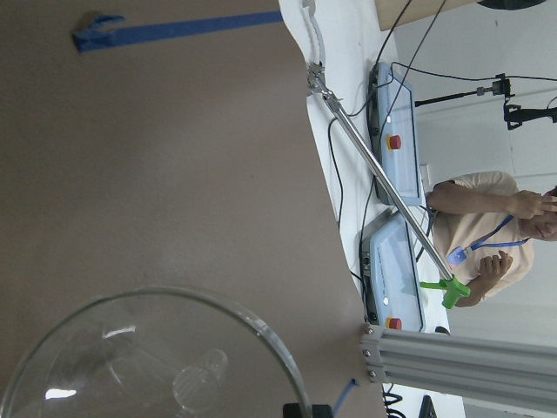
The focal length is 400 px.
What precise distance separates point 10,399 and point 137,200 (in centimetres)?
11.6

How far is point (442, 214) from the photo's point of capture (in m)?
1.378

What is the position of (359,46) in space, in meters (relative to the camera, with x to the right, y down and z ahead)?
(0.155, -0.315, 0.776)

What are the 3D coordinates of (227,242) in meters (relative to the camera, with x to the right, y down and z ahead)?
(-0.038, 0.024, 0.304)

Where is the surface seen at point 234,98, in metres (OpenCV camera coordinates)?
(-0.035, -0.089, 0.320)

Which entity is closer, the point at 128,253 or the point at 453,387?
the point at 128,253

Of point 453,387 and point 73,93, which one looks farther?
point 453,387

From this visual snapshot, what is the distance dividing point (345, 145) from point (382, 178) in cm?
9.5

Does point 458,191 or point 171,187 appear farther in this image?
point 458,191

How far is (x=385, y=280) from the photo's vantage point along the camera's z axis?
73.9 cm

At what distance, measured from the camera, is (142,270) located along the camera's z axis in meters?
0.242

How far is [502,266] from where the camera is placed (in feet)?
4.346

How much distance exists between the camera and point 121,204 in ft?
0.767

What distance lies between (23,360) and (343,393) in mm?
335

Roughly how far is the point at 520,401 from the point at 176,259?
13.75 inches

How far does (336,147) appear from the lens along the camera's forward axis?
2.174 feet

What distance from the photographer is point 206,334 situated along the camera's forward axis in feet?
0.769

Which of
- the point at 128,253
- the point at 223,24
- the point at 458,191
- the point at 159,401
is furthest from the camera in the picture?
the point at 458,191

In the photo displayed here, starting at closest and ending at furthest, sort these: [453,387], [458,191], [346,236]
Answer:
[453,387]
[346,236]
[458,191]

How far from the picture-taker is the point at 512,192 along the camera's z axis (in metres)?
1.381

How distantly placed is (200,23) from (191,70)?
0.126 ft

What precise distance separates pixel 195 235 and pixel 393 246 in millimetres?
583

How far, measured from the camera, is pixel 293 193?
14.98 inches
